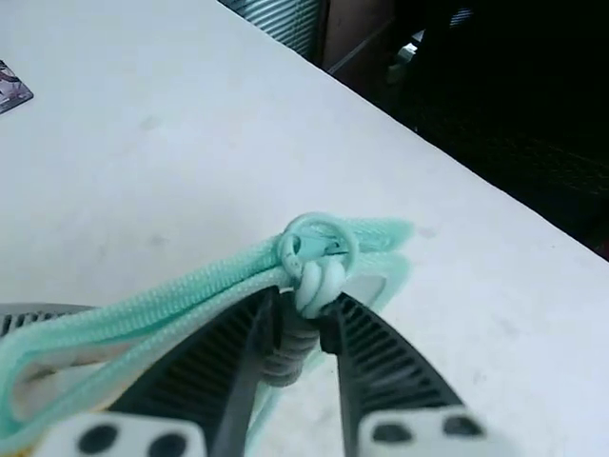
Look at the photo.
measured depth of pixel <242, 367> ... 0.101 m
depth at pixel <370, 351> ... 0.107 m
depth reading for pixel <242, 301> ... 0.127 m
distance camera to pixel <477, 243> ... 0.430 m
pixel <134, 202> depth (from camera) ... 0.374 m
